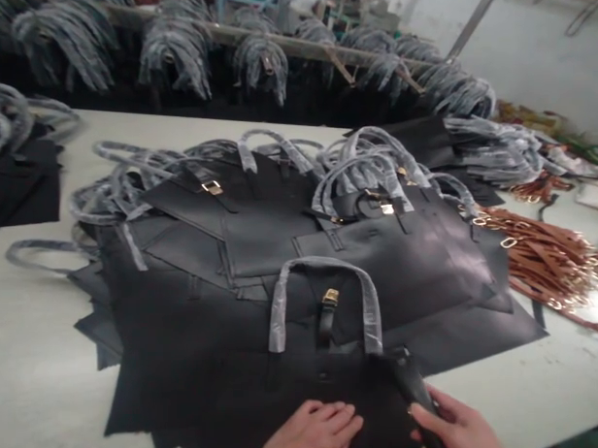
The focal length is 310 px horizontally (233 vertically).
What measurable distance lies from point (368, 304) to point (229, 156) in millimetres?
576

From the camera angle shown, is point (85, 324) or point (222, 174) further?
point (222, 174)

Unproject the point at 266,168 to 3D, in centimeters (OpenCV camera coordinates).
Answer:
(-7.5, -17.7, 74.8)

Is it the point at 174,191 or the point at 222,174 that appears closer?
the point at 174,191

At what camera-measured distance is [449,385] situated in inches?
19.30

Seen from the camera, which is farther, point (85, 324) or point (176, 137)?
point (176, 137)

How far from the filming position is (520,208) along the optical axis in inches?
37.49

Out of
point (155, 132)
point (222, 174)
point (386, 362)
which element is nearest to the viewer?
point (386, 362)

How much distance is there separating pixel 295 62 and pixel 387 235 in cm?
144.2

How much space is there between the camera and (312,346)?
51.0 cm

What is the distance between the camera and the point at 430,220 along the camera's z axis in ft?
2.204

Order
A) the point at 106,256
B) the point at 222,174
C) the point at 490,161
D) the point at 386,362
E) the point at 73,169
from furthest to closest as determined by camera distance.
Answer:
the point at 490,161 → the point at 73,169 → the point at 222,174 → the point at 106,256 → the point at 386,362

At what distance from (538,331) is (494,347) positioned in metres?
0.134

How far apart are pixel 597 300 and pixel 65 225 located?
122.7cm

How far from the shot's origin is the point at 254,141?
821mm

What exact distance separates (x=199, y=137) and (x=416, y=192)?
35.24 inches

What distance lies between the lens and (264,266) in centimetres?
56.0

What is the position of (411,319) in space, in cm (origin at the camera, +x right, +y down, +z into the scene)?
(22.0, 24.8, 56.6)

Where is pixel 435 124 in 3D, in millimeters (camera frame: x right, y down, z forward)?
(433, -417, 938)

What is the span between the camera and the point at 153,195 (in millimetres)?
600

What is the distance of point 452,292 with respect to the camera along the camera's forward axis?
24.18 inches

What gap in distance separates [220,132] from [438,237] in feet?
3.560

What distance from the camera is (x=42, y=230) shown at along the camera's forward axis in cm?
62.8
